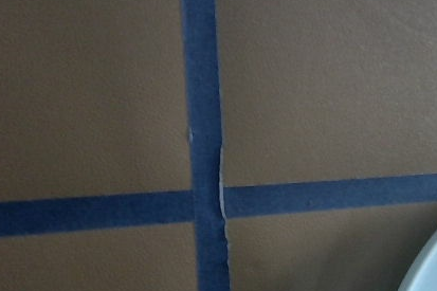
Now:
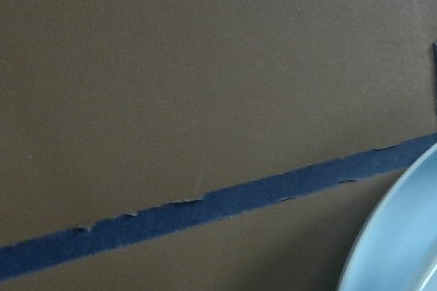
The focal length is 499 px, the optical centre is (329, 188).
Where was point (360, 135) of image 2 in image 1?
out of view
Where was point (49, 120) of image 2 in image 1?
out of view
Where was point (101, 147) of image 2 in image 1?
out of view
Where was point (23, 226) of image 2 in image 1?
out of view
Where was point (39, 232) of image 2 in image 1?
out of view
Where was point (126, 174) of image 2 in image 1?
out of view
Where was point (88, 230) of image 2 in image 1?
out of view
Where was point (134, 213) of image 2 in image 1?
out of view
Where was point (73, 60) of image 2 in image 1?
out of view
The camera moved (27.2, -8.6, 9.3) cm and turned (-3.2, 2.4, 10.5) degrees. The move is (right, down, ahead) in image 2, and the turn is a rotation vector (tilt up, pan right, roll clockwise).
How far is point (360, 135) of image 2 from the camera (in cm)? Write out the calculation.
Same point in image 1: out of view, so can't triangulate
Estimated depth ≈ 18.1 cm
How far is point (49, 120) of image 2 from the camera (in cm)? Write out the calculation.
Same point in image 1: out of view, so can't triangulate
Estimated depth ≈ 14.6 cm
